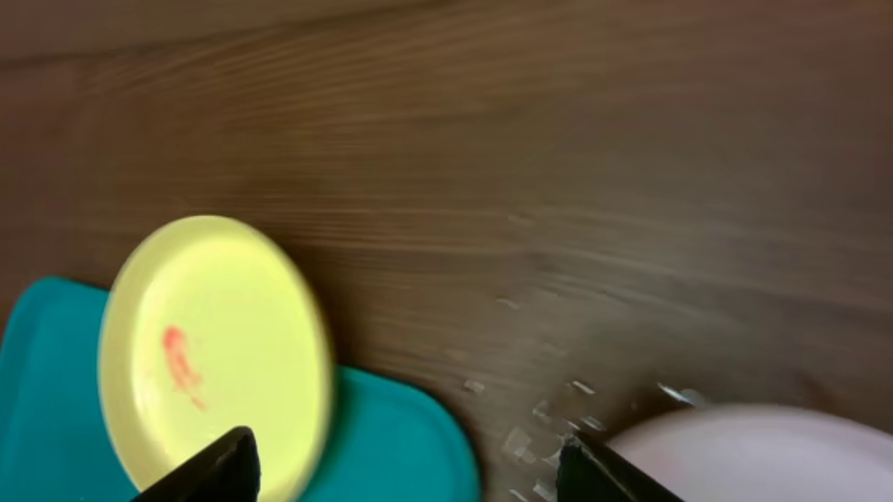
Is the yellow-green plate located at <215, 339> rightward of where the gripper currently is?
nope
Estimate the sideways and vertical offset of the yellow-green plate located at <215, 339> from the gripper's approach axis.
left: 12.2 centimeters, down: 9.7 centimeters
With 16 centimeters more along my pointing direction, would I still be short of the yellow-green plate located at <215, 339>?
yep
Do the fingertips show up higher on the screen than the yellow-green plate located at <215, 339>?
nope
